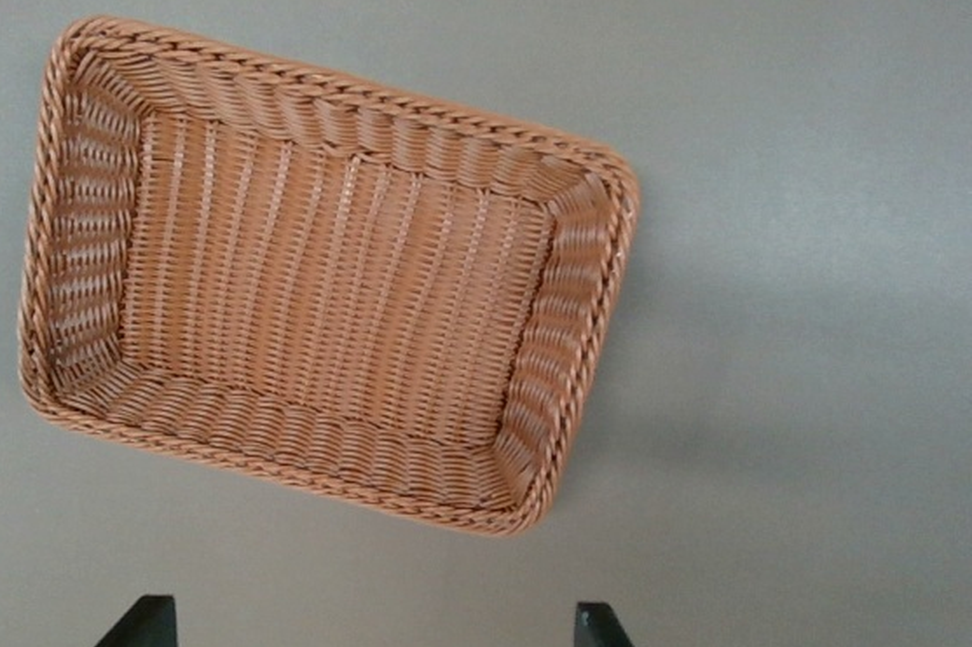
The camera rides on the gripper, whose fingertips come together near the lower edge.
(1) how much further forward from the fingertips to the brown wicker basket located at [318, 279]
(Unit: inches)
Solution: Approximately 11.8 in.
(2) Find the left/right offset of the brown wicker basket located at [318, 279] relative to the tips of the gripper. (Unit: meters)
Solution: Roughly 0.058 m to the left.
